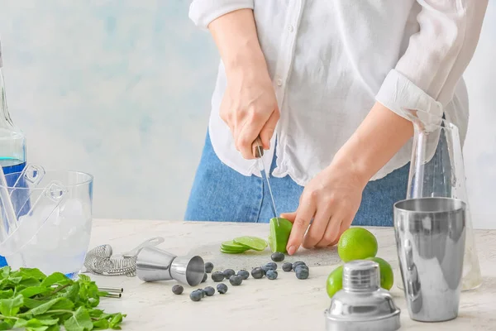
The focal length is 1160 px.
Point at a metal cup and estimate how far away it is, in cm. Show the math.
Position in the image: (431, 256)
Opposite edges: (428, 198), (433, 320)
Span in pixels = √((433 − 428)² + (320 − 198)²) = 122 px
Physical span ≈ 15.0 cm
Distance = focal length × physical span / span in pixels = 1160 × 15.0 / 122 = 142.6 cm
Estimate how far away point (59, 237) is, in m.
1.578
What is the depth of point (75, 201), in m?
1.588
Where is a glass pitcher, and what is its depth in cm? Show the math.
Position in the image: (441, 177)
Opposite edges: (422, 111), (474, 288)
Span in pixels = √((474 − 422)² + (288 − 111)²) = 184 px
Physical span ≈ 24.3 cm
Distance = focal length × physical span / span in pixels = 1160 × 24.3 / 184 = 153.2 cm
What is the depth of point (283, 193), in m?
2.046
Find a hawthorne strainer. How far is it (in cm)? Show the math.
Position in the image: (116, 261)
Opposite edges: (83, 271), (163, 242)
Span in pixels = √((163 − 83)² + (271 − 242)²) = 85 px
Physical span ≈ 12.3 cm
Distance = focal length × physical span / span in pixels = 1160 × 12.3 / 85 = 167.9 cm
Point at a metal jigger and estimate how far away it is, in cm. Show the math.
Position in the image: (169, 266)
Opposite edges: (136, 261), (204, 272)
Span in pixels = √((204 − 136)² + (272 − 261)²) = 69 px
Physical span ≈ 9.5 cm
Distance = focal length × physical span / span in pixels = 1160 × 9.5 / 69 = 159.7 cm
